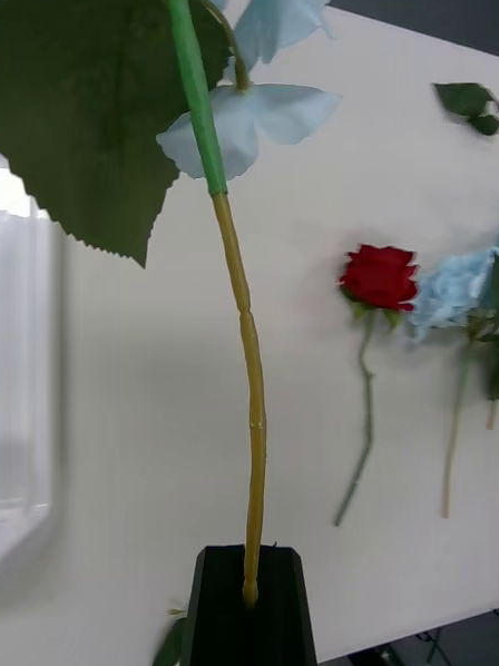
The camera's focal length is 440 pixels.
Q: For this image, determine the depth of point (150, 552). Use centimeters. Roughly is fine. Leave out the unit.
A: 39
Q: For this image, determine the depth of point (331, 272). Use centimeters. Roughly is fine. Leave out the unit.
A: 48
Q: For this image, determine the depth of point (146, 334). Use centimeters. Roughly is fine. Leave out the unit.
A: 41
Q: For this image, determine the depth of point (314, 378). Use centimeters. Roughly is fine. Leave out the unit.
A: 47
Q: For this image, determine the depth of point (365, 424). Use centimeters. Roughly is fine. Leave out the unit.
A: 48
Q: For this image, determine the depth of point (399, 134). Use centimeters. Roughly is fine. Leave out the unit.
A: 54
